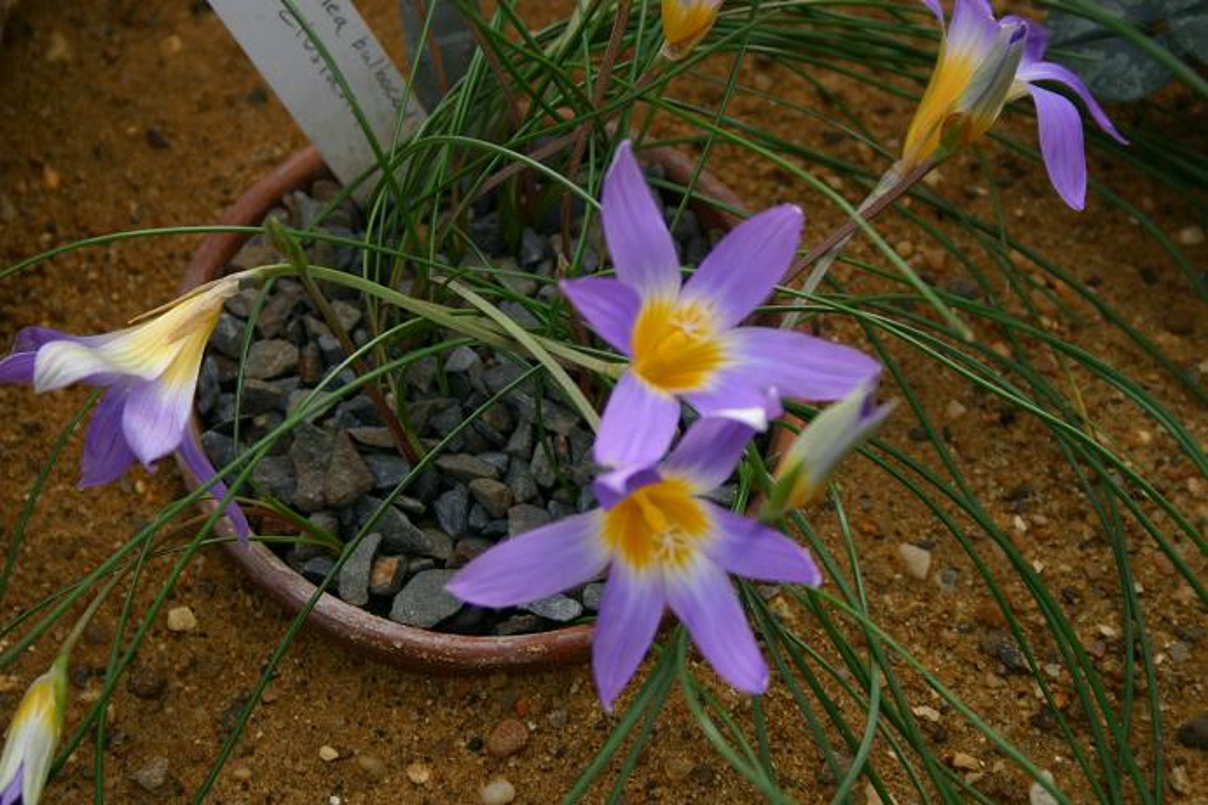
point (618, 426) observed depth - 0.396 metres
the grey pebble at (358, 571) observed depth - 0.522 metres
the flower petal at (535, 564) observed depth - 0.402 metres
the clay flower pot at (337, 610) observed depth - 0.512 metres
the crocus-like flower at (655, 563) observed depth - 0.413 metres
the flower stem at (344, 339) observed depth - 0.497 metres
